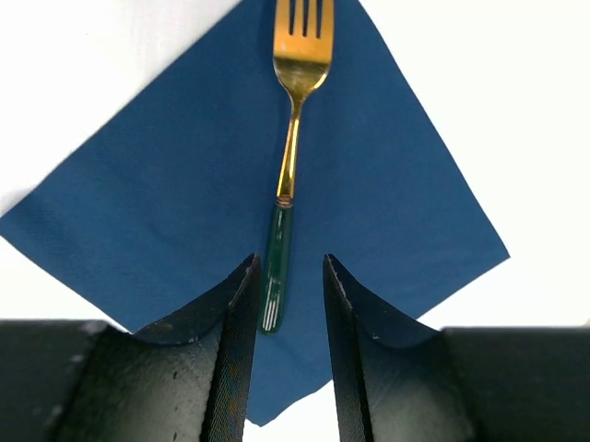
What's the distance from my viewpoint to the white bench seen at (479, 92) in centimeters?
It's 18.4 centimetres away.

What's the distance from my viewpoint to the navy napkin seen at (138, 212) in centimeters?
It's 18.4 centimetres away.

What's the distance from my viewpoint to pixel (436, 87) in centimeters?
It's 18.1 centimetres away.

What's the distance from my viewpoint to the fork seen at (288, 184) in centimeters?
It's 18.3 centimetres away.

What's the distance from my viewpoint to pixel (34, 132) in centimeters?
It's 16.5 centimetres away.

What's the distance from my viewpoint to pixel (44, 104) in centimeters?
It's 16.1 centimetres away.

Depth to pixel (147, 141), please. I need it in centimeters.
The depth is 17.2 centimetres.

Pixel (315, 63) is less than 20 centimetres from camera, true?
yes

